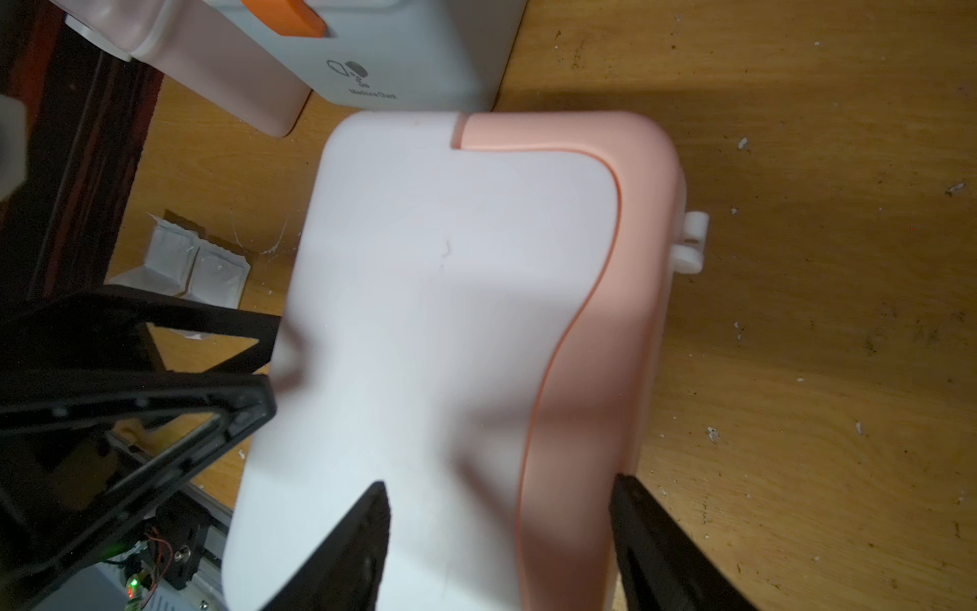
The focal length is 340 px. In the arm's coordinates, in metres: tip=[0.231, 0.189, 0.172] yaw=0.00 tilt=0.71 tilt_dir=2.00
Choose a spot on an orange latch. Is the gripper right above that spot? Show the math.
Orange latch: pixel (307, 22)
Spot straight below the gripper: (509, 484)
Error right in the image ~ -0.149 m
Error up in the image ~ 0.241 m
Image right, in the arm's axes = (cos(yaw), sin(yaw)) = (cos(0.00), sin(0.00)) = (1.000, 0.000)
Image up, in the arm's axes = (-sin(yaw), cos(yaw)) = (0.000, 1.000)
Move = error right * image right + error up * image up = -0.149 * (1.000, 0.000) + 0.241 * (0.000, 1.000) = (-0.149, 0.241) m
Target = tip + move = (0.231, 0.189) + (-0.149, 0.241) = (0.082, 0.430) m
Length of the move = sqrt((-0.149)**2 + 0.241**2) = 0.283 m
Lined up (within 0.02 m)? 0.283 >= 0.02, so no
